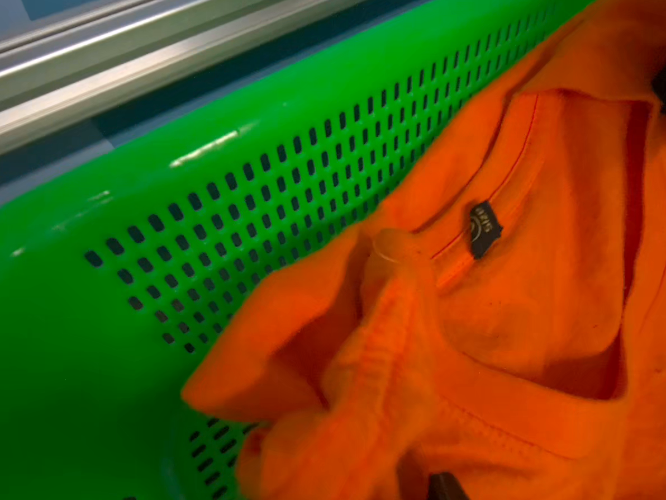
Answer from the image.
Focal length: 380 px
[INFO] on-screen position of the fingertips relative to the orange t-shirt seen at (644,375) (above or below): below
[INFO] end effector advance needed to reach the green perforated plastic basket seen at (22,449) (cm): 1.4
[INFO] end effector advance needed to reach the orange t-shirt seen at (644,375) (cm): 5.3
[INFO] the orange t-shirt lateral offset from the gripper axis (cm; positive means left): -11.4
